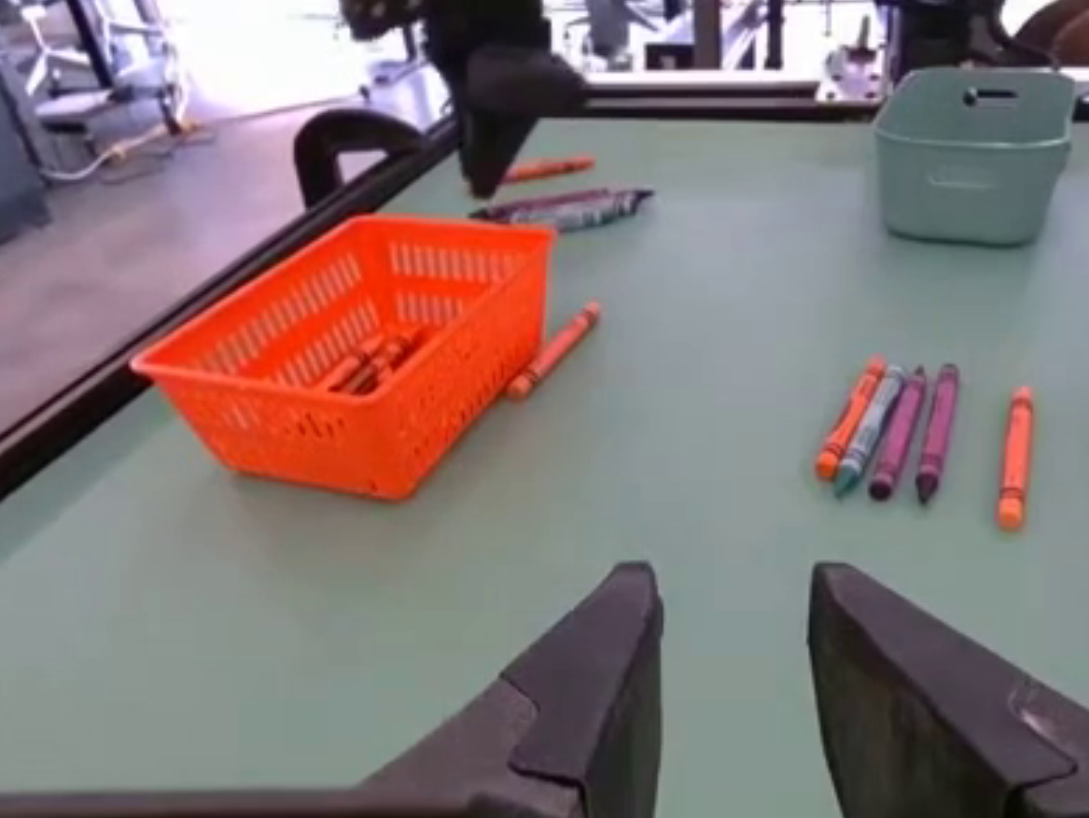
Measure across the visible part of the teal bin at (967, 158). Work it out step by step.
Physical size ≈ 9.4 cm
Edge pixels: (876, 153), (1064, 159)
Size in pixels = √((1064 − 876)² + (159 − 153)²) = 188 px
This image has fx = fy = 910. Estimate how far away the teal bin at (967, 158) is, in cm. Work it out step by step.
Depth = focal length × physical size ÷ size in pixels = 910 × 9.4 ÷ 188 = 45.5 cm
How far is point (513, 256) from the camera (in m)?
0.42
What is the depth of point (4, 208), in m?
2.35
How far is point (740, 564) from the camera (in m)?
0.30
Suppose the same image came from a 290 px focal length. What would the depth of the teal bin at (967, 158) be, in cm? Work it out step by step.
Depth = focal length × physical size ÷ size in pixels = 290 × 9.4 ÷ 188 = 14.5 cm
